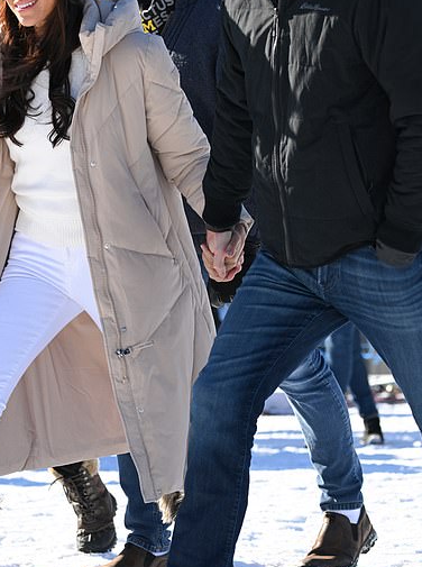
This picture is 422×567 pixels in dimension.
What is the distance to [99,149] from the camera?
7.50m

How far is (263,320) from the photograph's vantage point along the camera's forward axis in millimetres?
6700

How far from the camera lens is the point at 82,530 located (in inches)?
361

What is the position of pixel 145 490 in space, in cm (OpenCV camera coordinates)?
(-16, 52, 753)

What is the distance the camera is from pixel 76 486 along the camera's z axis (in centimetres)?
918

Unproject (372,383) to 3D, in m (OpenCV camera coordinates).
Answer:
(0.93, 0.58, 17.35)

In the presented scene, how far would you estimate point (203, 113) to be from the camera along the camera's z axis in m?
9.03

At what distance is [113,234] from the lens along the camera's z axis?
7.51 m

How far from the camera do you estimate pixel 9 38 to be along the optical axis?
25.4ft

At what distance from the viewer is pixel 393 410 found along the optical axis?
15.6 metres

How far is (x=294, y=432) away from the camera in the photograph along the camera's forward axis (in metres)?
13.9

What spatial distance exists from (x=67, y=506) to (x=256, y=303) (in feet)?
12.7

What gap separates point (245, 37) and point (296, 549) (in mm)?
2731

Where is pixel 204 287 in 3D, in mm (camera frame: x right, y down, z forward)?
(-17, 12, 8132)

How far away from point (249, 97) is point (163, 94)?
3.34ft

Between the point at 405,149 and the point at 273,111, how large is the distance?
0.50 metres

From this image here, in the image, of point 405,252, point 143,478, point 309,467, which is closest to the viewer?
point 405,252

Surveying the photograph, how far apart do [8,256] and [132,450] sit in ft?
2.11

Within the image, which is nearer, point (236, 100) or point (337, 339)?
point (236, 100)

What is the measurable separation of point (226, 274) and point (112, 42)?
2.27 ft

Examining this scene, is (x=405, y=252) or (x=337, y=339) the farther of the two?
(x=337, y=339)

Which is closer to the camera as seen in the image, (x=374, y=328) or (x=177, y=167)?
(x=374, y=328)

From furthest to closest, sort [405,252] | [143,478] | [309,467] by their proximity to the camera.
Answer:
[309,467] → [143,478] → [405,252]
